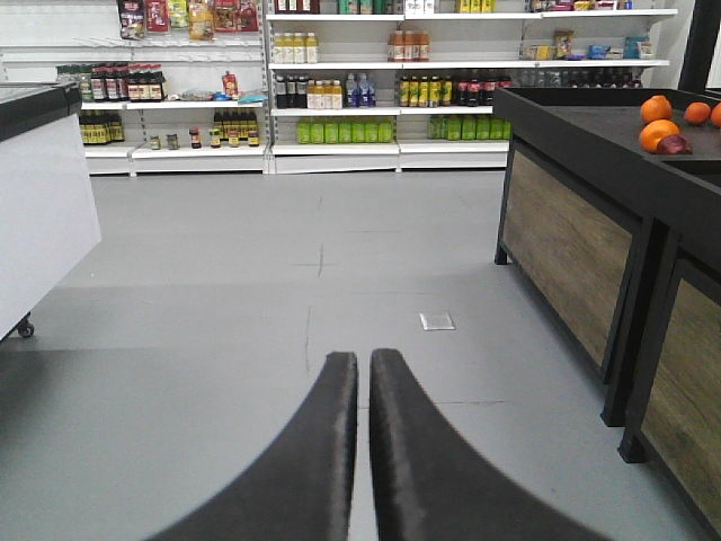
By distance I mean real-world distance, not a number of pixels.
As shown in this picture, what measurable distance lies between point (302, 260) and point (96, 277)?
0.871m

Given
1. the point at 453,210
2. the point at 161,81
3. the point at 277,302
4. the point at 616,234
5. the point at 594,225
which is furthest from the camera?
the point at 161,81

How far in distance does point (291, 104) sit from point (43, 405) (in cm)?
278.3

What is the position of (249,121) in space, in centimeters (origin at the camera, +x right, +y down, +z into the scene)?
(-77.2, -93.8, 397.9)

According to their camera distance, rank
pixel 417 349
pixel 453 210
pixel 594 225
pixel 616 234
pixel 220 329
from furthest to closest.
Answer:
1. pixel 453 210
2. pixel 220 329
3. pixel 417 349
4. pixel 594 225
5. pixel 616 234

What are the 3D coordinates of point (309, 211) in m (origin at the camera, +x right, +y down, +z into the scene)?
(-0.280, -0.238, 3.183)

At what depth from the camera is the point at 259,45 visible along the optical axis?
3.944m

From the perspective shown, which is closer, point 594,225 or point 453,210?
point 594,225

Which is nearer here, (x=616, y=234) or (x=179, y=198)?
(x=616, y=234)

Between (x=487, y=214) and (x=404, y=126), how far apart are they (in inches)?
52.13

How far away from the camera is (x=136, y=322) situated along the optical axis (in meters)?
2.034

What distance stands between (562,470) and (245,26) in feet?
11.566

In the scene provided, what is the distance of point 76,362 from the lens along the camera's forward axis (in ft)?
5.932

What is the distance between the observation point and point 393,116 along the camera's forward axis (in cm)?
403.6

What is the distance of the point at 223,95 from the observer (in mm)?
3928

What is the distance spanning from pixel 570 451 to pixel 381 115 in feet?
9.883

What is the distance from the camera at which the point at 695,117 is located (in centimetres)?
184.4

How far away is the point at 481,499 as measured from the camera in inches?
2.62

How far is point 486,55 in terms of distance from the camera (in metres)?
4.066

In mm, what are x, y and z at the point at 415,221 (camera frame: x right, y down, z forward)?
(308, -171, 3018)

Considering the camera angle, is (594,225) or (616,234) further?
(594,225)

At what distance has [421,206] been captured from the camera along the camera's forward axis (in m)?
3.257

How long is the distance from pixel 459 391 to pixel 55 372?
1244mm
